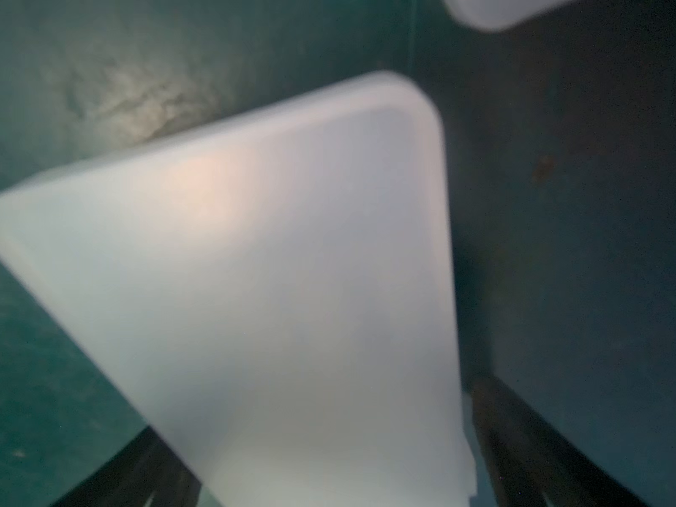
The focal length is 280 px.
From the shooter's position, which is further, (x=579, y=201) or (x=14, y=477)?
(x=14, y=477)

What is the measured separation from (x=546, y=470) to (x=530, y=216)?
52mm

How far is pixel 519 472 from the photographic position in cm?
7.9

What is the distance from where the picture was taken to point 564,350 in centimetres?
8.6

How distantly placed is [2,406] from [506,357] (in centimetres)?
17.3

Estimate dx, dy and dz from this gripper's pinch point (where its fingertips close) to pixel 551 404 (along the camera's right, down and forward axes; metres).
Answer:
(0.068, -0.001, 0.002)

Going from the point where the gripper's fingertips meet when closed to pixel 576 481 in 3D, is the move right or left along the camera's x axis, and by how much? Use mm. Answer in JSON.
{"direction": "right", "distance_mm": 41}

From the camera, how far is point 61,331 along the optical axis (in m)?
0.081

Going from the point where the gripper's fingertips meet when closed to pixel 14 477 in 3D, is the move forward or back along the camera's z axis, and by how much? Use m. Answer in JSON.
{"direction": "forward", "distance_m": 0.028}

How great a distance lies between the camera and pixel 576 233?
6.8 cm

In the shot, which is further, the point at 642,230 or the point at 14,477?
the point at 14,477

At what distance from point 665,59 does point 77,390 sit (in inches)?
6.77

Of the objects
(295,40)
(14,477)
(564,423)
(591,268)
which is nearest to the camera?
(295,40)

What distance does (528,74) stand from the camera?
53 mm

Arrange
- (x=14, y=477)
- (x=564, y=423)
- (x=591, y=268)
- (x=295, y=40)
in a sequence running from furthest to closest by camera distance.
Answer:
1. (x=14, y=477)
2. (x=564, y=423)
3. (x=591, y=268)
4. (x=295, y=40)

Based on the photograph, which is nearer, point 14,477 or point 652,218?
point 652,218

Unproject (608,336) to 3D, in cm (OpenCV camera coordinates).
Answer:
(7.7, 2.2, 8.3)

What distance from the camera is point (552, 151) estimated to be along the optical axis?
0.059 m

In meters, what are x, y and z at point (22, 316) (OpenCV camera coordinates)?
(-0.089, 0.017, 0.079)

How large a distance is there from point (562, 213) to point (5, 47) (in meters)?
0.119

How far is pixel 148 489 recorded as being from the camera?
0.224ft

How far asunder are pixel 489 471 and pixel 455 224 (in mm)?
77

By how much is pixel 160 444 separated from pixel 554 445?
0.094m

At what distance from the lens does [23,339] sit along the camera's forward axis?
0.276 feet

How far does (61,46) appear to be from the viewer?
2.02 inches

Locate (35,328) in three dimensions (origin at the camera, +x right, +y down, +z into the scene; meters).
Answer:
(-0.087, 0.020, 0.081)

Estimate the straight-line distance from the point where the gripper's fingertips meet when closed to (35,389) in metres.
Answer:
0.107
